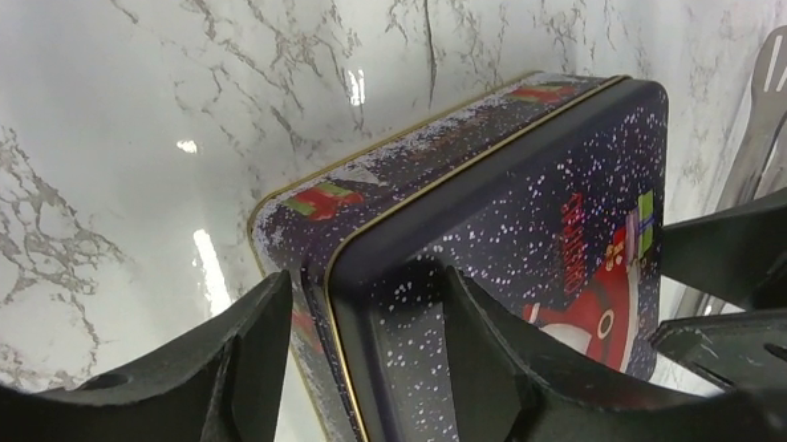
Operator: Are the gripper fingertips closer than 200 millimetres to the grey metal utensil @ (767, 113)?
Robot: No.
